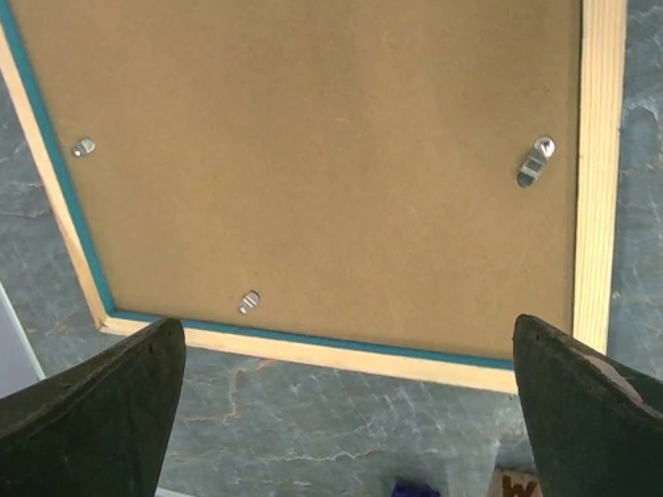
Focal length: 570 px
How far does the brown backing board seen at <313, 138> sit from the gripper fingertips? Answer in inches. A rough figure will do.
7 inches
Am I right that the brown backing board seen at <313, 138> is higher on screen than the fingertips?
yes
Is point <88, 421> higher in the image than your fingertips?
no
